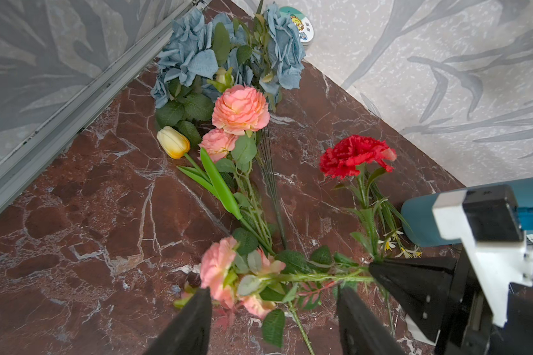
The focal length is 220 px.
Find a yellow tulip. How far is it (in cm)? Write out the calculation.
Location: (174, 142)
Opposite edges: (161, 130), (184, 153)
Apparent size = sqrt((184 - 161)^2 + (153 - 130)^2) = 33 px
Real size ≈ 4.3 cm
Depth = focal length * real size / apparent size = 220 * 4.3 / 33 = 28.7 cm
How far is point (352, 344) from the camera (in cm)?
7.8
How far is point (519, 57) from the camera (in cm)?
39.6
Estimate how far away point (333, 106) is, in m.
0.504
